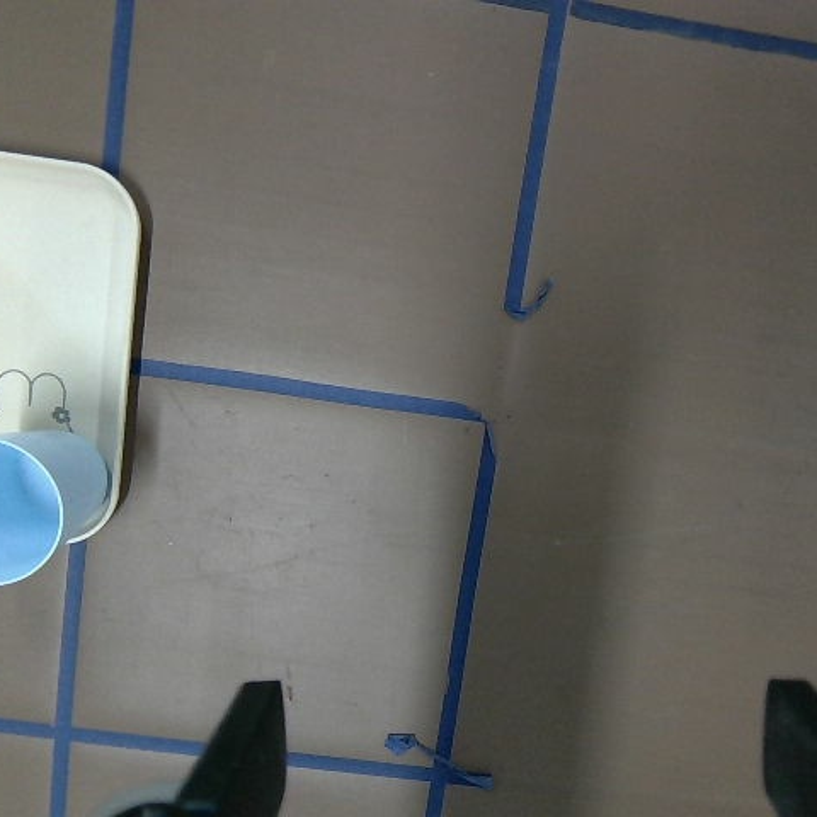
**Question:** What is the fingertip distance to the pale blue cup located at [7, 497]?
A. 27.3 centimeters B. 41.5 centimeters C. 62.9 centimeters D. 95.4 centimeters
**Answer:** B. 41.5 centimeters

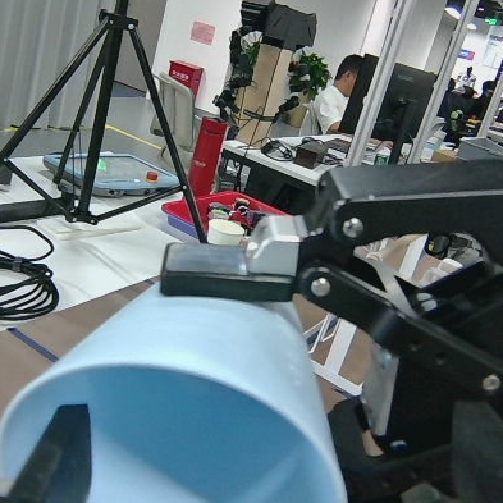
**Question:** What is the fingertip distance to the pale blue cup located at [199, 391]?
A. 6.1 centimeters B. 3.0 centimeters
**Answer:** B. 3.0 centimeters

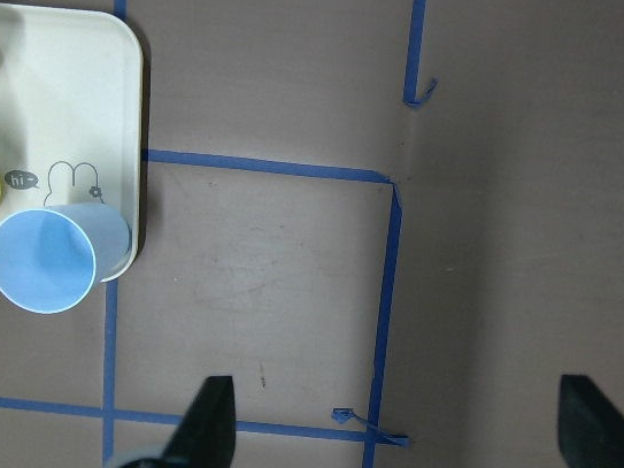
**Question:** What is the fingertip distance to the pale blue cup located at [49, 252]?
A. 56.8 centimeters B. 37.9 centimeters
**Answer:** B. 37.9 centimeters

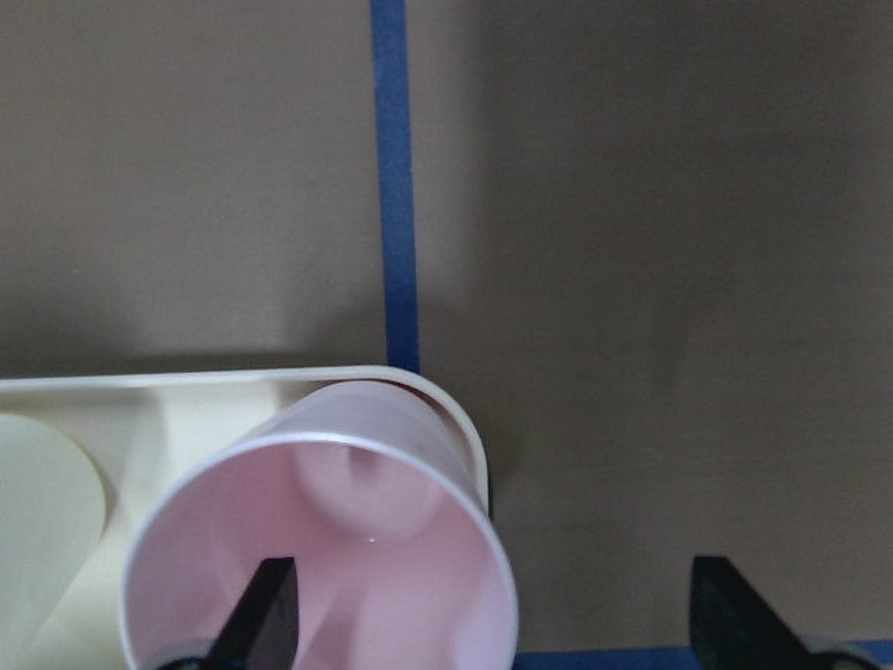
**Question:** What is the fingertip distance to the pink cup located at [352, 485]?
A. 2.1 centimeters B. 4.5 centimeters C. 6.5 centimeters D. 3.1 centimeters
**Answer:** C. 6.5 centimeters

